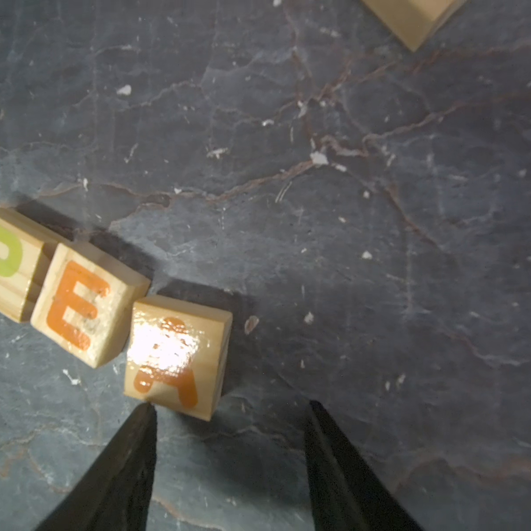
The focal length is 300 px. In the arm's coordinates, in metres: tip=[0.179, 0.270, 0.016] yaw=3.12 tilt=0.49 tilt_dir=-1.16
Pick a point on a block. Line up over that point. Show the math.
Block: at (176, 357)
Spot straight below the gripper: (238, 412)
Offset right in the image: about -0.016 m
Offset up in the image: about 0.022 m
Image right, in the arm's axes = (cos(yaw), sin(yaw)) = (cos(3.12), sin(3.12)) = (-1.000, 0.022)
Image up, in the arm's axes = (-sin(yaw), cos(yaw)) = (-0.022, -1.000)
Move = offset right * image right + offset up * image up = -0.016 * (-1.000, 0.022) + 0.022 * (-0.022, -1.000) = (0.016, -0.022) m
Goal = tip + move = (0.179, 0.270) + (0.016, -0.022) = (0.195, 0.248) m
Length of the move = sqrt(0.016^2 + (-0.022)^2) = 0.027 m
Lined up already (within 0.02 m)? 0.027 >= 0.02, so no
